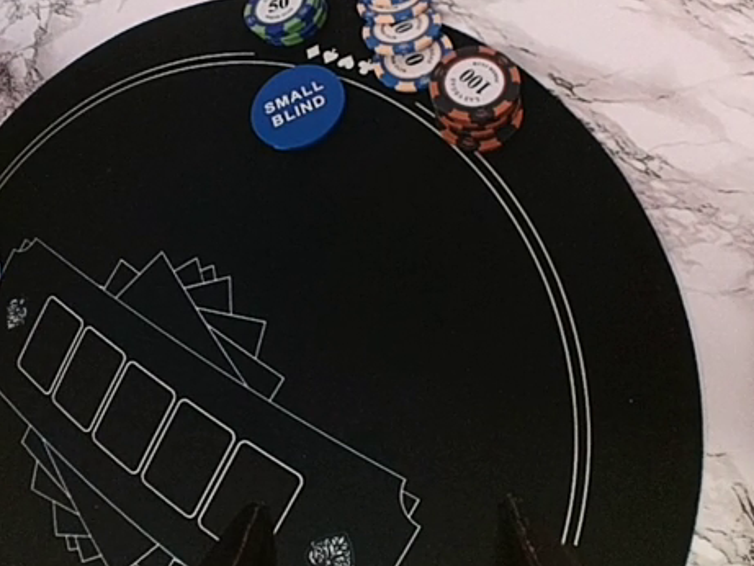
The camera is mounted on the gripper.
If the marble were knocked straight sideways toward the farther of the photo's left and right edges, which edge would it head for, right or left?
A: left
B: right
A
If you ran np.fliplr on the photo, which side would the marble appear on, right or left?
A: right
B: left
B
